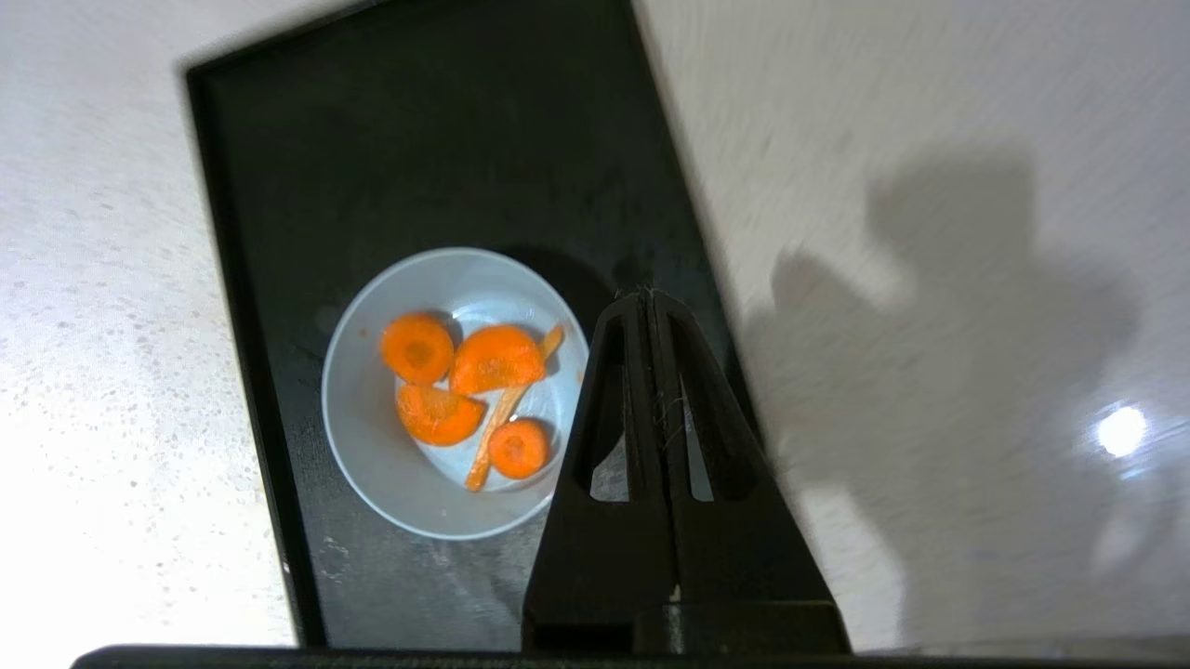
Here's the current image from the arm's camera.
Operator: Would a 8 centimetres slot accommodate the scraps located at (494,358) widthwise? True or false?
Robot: True
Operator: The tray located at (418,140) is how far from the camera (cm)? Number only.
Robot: 31.6
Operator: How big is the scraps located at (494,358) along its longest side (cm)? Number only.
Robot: 4.3
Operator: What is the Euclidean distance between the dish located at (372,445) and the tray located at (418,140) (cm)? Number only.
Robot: 16.0
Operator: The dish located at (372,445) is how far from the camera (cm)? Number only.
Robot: 27.0
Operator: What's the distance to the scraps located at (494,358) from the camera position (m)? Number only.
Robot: 0.282
